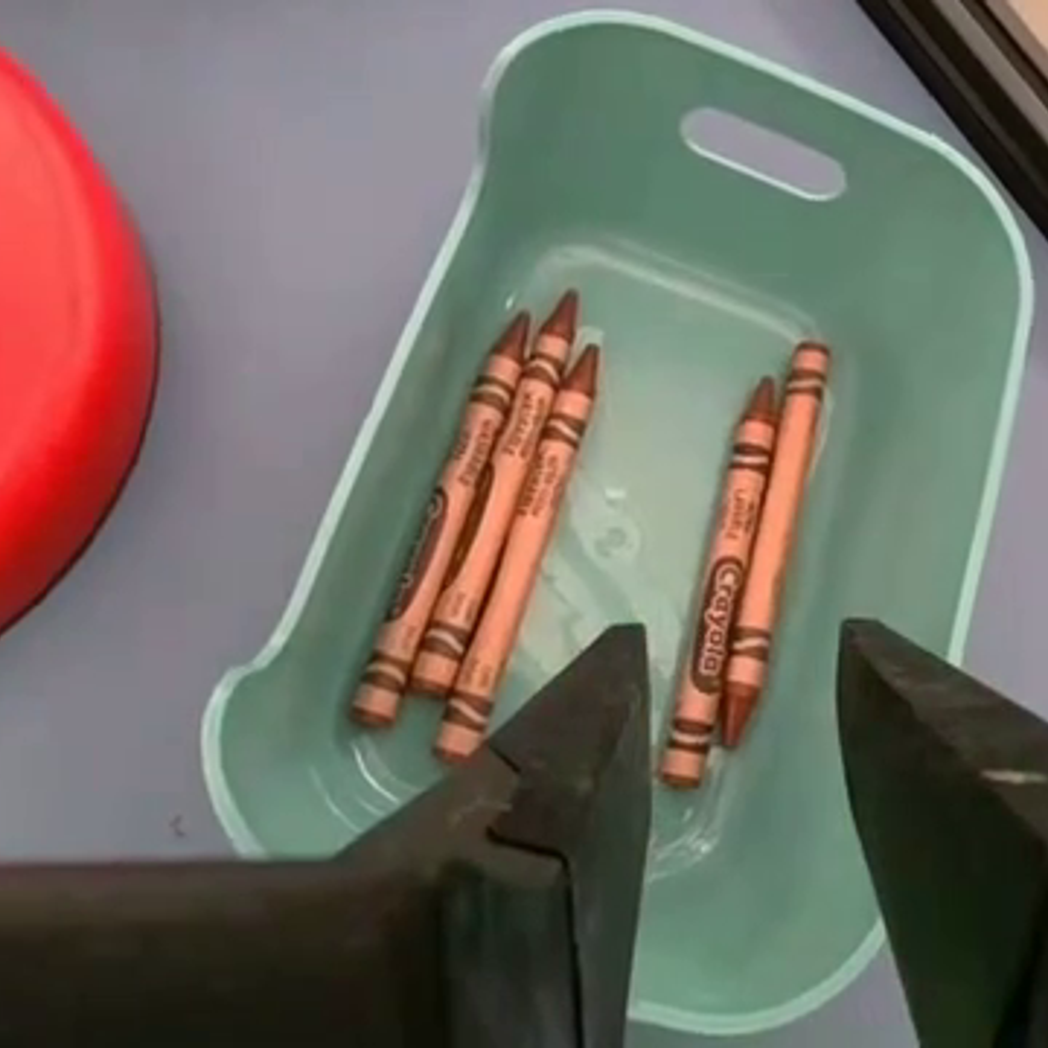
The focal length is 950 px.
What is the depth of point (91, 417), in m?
0.169
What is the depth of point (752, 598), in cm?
19.9
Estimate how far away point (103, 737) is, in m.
0.176
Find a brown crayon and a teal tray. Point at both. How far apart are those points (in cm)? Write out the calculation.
Brown crayon: at (752, 446), depth ~ 20.8 cm
Teal tray: at (740, 245), depth ~ 21.0 cm
Difference across the image ~ 4.5 cm
Depth difference = 21.0 - 20.8 = 0.2 cm
Distance = sqrt(difference across the image**2 + depth difference**2) = sqrt(4.5**2 + 0.2**2) = 4.5 cm
